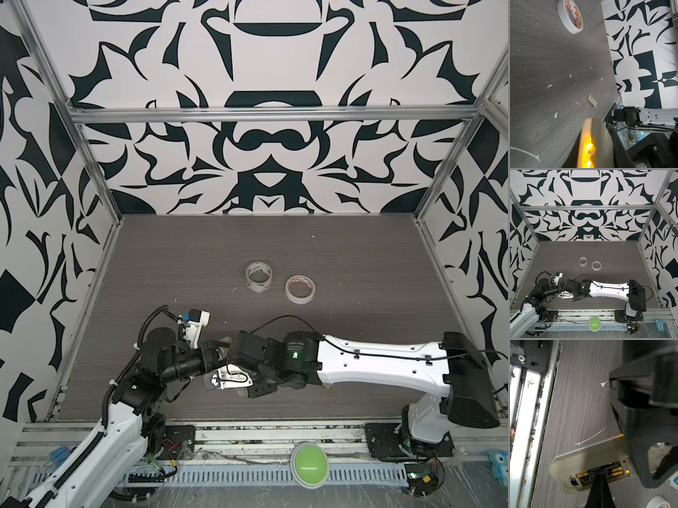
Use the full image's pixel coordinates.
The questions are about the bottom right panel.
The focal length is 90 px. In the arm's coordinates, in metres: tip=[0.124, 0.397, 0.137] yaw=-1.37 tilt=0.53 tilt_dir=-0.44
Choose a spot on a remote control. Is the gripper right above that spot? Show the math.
Remote control: pixel (588, 458)
Where the gripper would land: (597, 476)
Gap right in the picture ≈ -0.011 m
Gap up in the picture ≈ 0.022 m
Picture right, in the arm's axes = (cos(yaw), sin(yaw)) = (cos(-1.37), sin(-1.37)) = (0.199, -0.980)
Picture up, in the arm's axes = (-sin(yaw), cos(yaw)) = (0.980, 0.199)
Move = gap right * picture right + gap up * picture up = -0.011 * (0.199, -0.980) + 0.022 * (0.980, 0.199) = (0.019, 0.015) m
New position = tip + move = (0.124, 0.397) + (0.019, 0.015) = (0.143, 0.412) m
Length of the move = sqrt(0.019^2 + 0.015^2) = 0.024 m
Lined up (within 0.02 m)? 0.024 >= 0.02, so no
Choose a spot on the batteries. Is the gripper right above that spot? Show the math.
Batteries: pixel (602, 470)
Where the gripper would land: (597, 476)
Gap right in the picture ≈ 0.003 m
Gap up in the picture ≈ 0.010 m
Picture right, in the arm's axes = (cos(yaw), sin(yaw)) = (cos(-1.37), sin(-1.37)) = (0.199, -0.980)
Picture up, in the arm's axes = (-sin(yaw), cos(yaw)) = (0.980, 0.199)
Move = gap right * picture right + gap up * picture up = 0.003 * (0.199, -0.980) + 0.010 * (0.980, 0.199) = (0.010, -0.001) m
New position = tip + move = (0.124, 0.397) + (0.010, -0.001) = (0.134, 0.396) m
Length of the move = sqrt(0.010^2 + (-0.001)^2) = 0.010 m
Lined up (within 0.02 m)? 0.010 < 0.02, so yes
